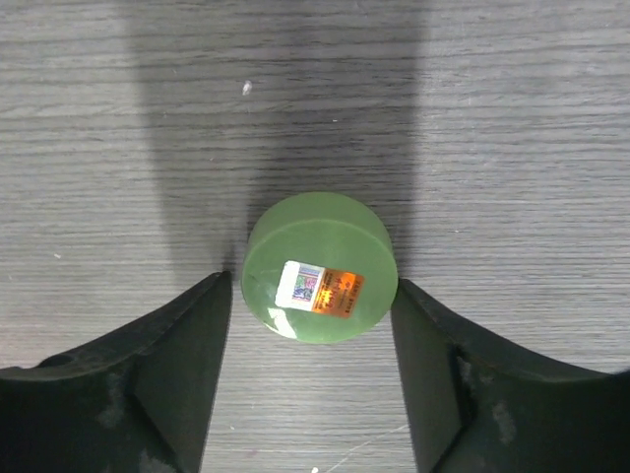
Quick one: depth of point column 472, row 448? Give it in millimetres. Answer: 73 mm.
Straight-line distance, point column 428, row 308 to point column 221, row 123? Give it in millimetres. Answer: 78 mm.
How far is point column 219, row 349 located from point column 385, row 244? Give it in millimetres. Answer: 63 mm.
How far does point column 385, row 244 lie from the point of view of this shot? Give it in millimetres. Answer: 127 mm.
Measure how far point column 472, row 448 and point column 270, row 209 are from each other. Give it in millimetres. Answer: 86 mm.
